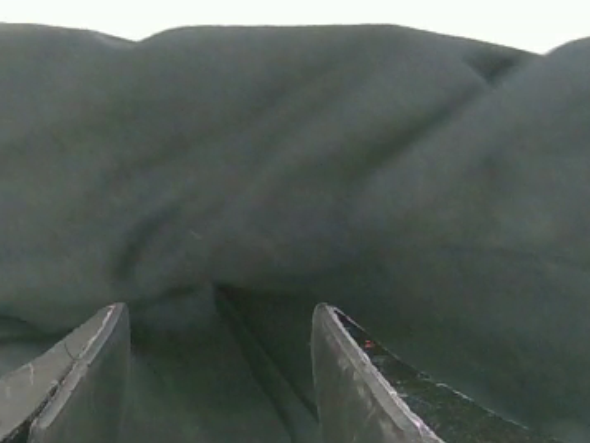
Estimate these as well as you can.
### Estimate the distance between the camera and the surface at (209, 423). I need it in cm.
18.2cm

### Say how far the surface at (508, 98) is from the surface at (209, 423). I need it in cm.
11.6cm

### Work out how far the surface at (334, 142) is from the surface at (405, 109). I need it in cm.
1.8cm

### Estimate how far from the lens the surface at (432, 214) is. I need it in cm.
16.4cm

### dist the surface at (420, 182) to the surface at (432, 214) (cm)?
0.8cm

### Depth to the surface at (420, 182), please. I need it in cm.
16.2cm

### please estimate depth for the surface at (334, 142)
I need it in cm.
16.0cm

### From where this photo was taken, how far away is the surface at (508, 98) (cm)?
16.0cm

